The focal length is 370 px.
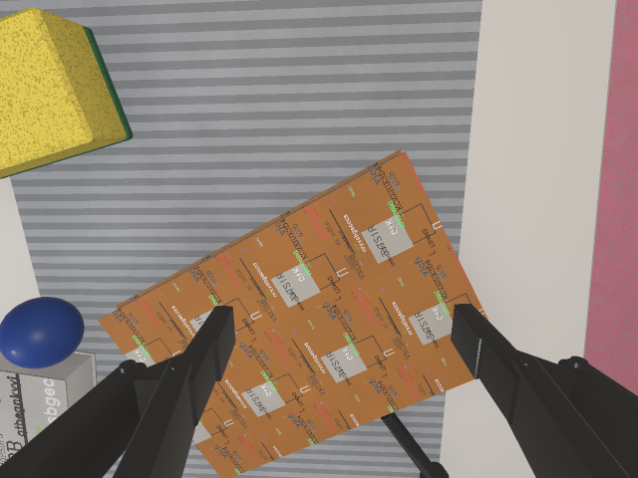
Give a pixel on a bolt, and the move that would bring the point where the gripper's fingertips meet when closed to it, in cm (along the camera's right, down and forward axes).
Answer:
(414, 448), offset (5.3, 10.3, 9.0)

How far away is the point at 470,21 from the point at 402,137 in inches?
2.50

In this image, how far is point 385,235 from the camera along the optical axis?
199mm

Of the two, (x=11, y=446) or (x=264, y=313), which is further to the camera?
(x=11, y=446)

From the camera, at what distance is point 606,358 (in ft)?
3.46

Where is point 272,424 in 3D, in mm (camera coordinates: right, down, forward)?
(-30, 120, 240)

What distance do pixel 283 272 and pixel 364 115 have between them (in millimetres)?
97

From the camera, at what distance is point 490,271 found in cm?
22.3

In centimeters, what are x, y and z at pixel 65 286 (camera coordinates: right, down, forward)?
(-16.5, 3.1, 24.3)

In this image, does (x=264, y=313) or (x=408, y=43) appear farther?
(x=264, y=313)

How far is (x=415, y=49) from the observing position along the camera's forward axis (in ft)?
0.63

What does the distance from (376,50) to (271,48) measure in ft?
0.18

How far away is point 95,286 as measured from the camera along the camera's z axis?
24.1 cm

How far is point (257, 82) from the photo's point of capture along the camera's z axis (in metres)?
0.20

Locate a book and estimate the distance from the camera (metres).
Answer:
[315, 318], 0.216 metres

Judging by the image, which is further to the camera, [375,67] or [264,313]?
[264,313]

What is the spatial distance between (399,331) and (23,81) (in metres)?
0.22

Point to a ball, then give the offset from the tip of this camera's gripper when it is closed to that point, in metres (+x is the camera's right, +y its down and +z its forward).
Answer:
[41, 333], offset (-0.167, 0.018, 0.054)

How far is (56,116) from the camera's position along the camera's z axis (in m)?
0.17

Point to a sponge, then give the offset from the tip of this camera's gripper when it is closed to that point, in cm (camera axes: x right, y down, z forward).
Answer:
(53, 93), offset (-13.2, -10.2, 1.4)

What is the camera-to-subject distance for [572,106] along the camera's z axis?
19.4 centimetres
